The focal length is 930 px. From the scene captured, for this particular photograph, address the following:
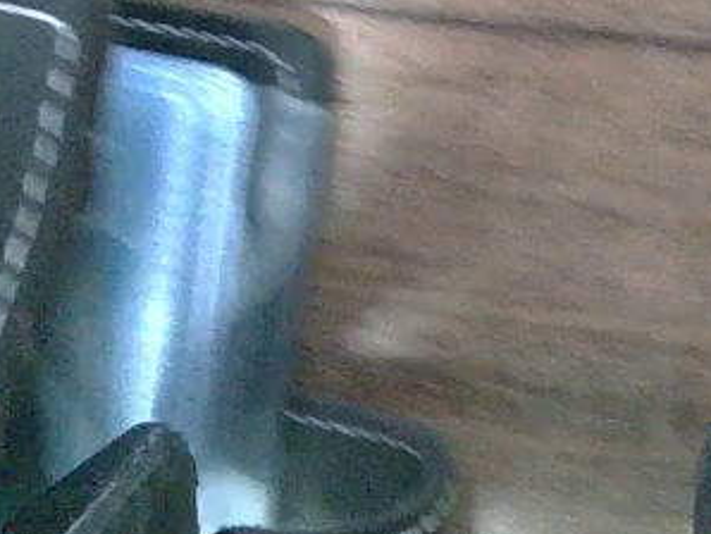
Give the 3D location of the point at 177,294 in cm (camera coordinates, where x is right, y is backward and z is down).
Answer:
(-1.8, -9.8, 0.3)

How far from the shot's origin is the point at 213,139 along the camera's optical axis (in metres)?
0.094

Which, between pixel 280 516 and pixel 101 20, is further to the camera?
pixel 280 516

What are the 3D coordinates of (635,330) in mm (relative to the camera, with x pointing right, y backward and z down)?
(30, -99, 7)

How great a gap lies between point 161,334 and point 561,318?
4.2 cm

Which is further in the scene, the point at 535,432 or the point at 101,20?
the point at 535,432

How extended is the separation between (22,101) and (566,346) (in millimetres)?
60

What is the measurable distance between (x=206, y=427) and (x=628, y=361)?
0.046 m

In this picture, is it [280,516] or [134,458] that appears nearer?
[134,458]

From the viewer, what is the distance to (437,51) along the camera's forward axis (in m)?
0.095

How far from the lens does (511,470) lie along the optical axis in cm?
10.8

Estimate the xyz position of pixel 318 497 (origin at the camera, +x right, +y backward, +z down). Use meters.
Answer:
(-0.004, -0.108, 0.025)

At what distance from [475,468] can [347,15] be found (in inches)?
2.08

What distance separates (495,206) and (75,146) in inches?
1.68

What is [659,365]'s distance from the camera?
0.099 m

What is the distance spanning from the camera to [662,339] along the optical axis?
0.323 ft

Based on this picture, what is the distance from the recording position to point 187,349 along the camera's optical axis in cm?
10.0

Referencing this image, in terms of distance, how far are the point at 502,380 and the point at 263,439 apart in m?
0.027

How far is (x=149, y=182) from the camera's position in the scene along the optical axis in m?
0.095

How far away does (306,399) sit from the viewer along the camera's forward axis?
0.110m

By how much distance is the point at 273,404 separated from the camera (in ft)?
0.349
